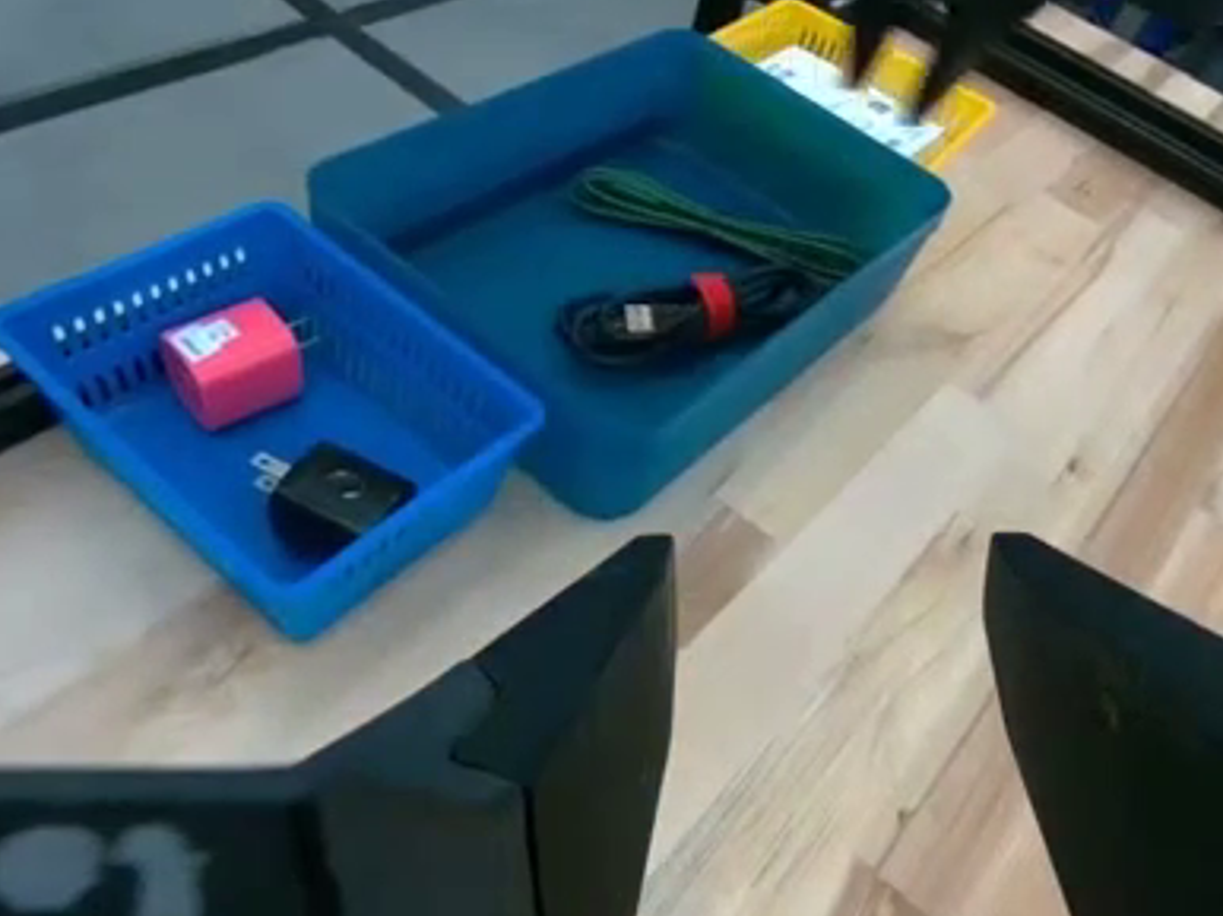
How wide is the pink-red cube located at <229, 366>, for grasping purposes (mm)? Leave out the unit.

45

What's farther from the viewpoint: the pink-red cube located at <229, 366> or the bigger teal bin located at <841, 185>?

bigger teal bin

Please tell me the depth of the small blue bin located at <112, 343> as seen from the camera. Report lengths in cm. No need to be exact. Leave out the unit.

37

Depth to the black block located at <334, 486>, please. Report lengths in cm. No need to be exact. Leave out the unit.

35

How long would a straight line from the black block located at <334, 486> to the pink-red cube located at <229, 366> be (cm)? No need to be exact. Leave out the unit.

7

